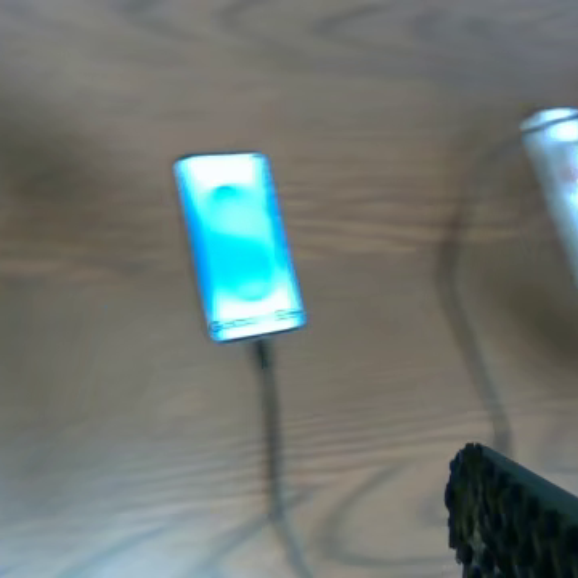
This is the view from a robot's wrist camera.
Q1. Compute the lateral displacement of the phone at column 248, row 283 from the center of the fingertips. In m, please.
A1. 0.027m to the right

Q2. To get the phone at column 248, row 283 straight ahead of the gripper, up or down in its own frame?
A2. down

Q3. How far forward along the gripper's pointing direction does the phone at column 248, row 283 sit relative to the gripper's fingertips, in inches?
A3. 12.0in

